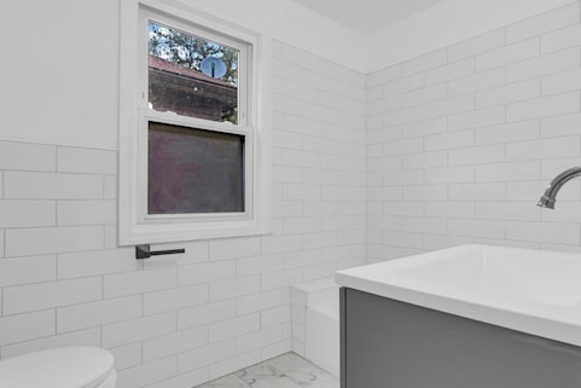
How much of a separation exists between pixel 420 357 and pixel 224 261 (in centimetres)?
152

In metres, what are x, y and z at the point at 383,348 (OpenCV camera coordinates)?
(0.20, 0.33, 0.75)

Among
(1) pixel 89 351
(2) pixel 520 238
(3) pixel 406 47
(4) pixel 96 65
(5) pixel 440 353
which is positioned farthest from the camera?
(3) pixel 406 47

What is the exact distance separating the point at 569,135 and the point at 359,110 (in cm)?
140

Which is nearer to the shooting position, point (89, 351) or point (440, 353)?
point (440, 353)

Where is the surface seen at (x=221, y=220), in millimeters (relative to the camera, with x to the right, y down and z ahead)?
(-403, 158, 2159)

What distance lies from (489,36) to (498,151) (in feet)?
2.27

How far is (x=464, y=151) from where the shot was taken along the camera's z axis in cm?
225

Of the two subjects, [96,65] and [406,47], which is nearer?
[96,65]

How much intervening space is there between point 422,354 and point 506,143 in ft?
5.91

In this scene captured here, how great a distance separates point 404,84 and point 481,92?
0.57m

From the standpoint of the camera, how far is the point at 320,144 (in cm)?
256

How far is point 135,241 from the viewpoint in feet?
5.69

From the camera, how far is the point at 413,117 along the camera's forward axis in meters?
2.53

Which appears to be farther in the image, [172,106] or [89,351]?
[172,106]

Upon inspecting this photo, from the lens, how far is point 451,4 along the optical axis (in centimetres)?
235

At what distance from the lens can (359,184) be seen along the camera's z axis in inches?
112

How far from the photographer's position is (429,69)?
2446 millimetres

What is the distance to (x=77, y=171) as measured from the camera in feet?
5.26

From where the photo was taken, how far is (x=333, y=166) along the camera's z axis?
265 cm

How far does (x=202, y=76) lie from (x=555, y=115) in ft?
6.37

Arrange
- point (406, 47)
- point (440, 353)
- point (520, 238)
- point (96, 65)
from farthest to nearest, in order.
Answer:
point (406, 47), point (520, 238), point (96, 65), point (440, 353)

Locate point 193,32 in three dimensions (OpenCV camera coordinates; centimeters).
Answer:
(-54, -91, 208)
